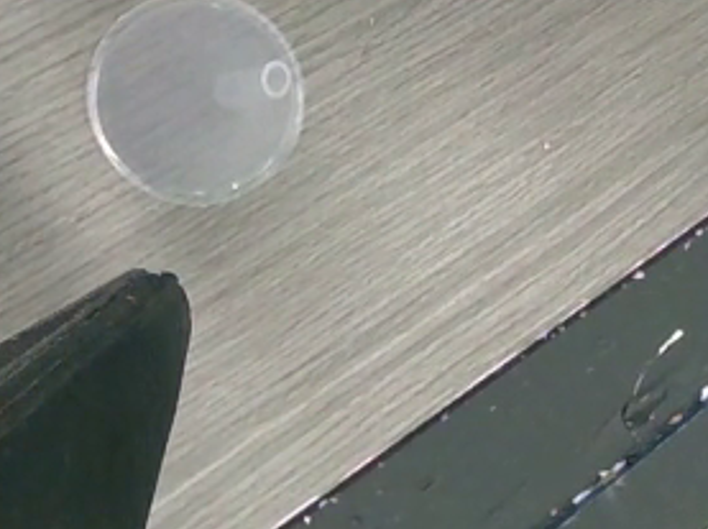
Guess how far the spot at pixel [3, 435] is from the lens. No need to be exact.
Its depth is about 10 cm.
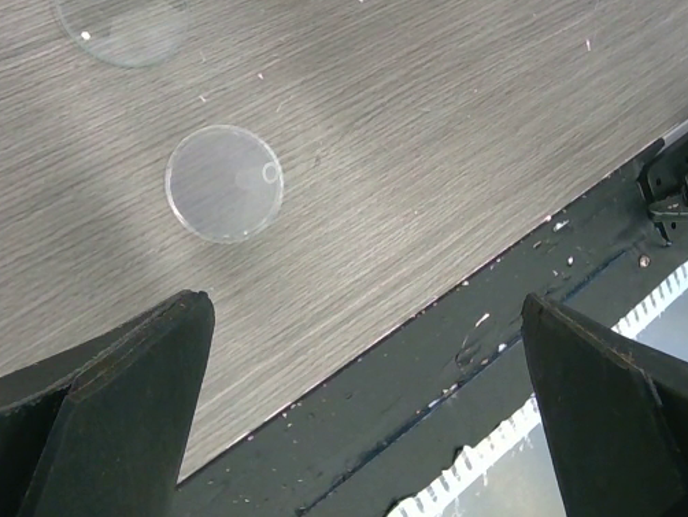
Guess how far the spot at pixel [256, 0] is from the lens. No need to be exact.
Its depth is about 29 cm.
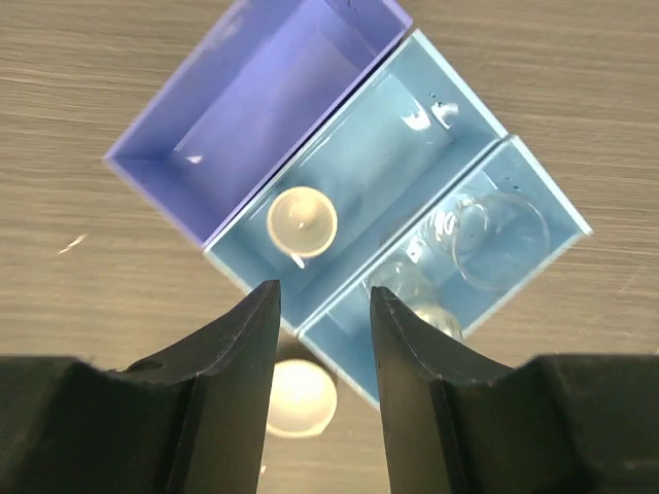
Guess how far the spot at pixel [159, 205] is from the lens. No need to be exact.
Its depth is about 23 cm.
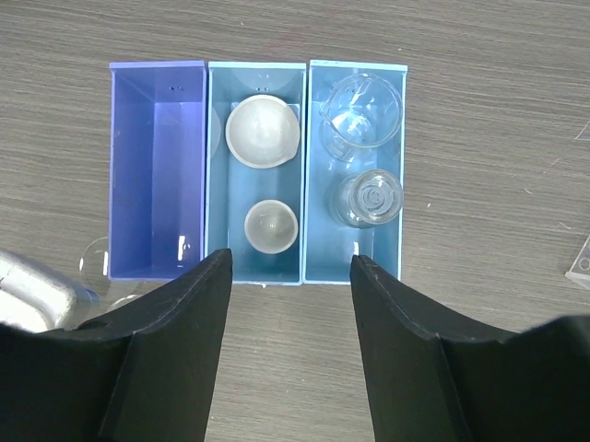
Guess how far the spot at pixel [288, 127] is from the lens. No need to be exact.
Its depth is about 32 cm.
